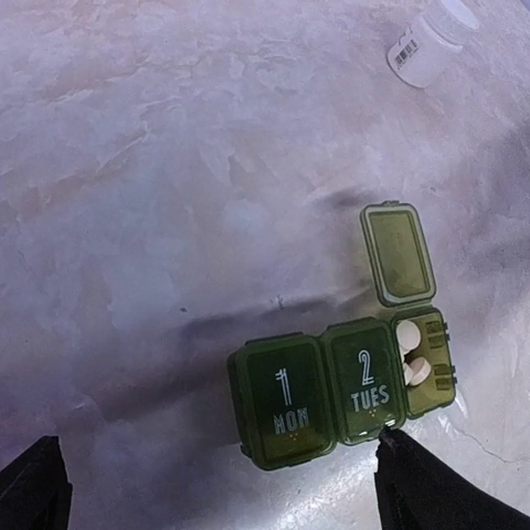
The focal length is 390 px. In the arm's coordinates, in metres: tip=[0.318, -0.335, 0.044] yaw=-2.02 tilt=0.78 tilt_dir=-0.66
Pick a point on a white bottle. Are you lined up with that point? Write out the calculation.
White bottle: at (437, 33)
Going straight down, the gripper lands at: (200, 439)
Error right in the image ≈ 0.123 m
Error up in the image ≈ 0.186 m
Image right, in the arm's axes = (cos(yaw), sin(yaw)) = (cos(-2.02), sin(-2.02)) = (-0.434, -0.901)
Image up, in the arm's axes = (-sin(yaw), cos(yaw)) = (0.901, -0.434)
Move = error right × image right + error up × image up = 0.123 × (-0.434, -0.901) + 0.186 × (0.901, -0.434) = (0.114, -0.192) m
Target = tip + move = (0.318, -0.335) + (0.114, -0.192) = (0.432, -0.527) m
Length of the move = √(0.114² + (-0.192)²) = 0.223 m
Lined up (within 0.02 m)? 0.223 ≥ 0.02, so no
